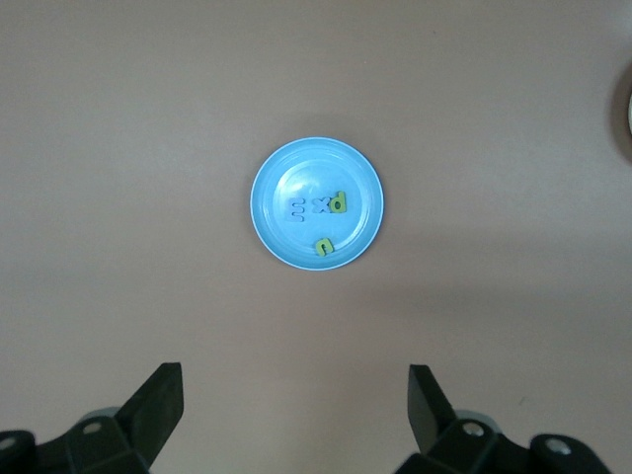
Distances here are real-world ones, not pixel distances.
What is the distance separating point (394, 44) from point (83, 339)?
0.682 meters

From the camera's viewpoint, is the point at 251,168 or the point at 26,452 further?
the point at 251,168

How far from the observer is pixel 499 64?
567mm

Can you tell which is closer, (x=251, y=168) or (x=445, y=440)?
(x=445, y=440)

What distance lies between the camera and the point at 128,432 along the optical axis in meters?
0.112

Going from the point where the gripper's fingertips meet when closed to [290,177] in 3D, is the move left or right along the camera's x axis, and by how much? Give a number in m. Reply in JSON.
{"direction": "left", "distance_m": 0.033}

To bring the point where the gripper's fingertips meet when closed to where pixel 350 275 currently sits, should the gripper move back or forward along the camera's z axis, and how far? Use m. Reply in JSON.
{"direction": "forward", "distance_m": 0.447}

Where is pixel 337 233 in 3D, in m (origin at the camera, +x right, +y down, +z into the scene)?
(0.028, -0.012, 0.595)

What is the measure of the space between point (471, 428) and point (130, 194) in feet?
2.007

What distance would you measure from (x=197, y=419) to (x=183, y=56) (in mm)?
585

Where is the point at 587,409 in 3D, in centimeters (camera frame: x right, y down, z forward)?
(44.7, 28.1, 63.3)

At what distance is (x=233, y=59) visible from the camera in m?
0.571

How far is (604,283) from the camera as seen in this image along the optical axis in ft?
1.992

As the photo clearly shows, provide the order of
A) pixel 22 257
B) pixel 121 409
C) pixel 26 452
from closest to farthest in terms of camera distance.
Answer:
pixel 26 452 < pixel 121 409 < pixel 22 257

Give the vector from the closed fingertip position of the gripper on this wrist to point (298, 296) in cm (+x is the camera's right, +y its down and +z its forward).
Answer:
(-2.2, 2.7, 45.2)

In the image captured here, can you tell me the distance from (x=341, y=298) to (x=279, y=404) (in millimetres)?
209

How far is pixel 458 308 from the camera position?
0.615 m

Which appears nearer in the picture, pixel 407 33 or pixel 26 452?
pixel 26 452

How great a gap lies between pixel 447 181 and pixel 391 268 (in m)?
0.160

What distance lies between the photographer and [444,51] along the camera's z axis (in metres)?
0.566

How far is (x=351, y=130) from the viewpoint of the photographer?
0.583 m

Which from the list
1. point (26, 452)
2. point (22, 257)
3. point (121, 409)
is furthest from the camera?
point (22, 257)

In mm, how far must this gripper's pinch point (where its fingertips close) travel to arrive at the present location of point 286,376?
499

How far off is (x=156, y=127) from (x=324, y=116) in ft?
0.848

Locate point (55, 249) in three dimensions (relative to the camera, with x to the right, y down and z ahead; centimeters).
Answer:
(-42.4, 1.3, 61.1)

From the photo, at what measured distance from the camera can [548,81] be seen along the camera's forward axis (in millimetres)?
570

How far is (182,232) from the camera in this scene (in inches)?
23.84
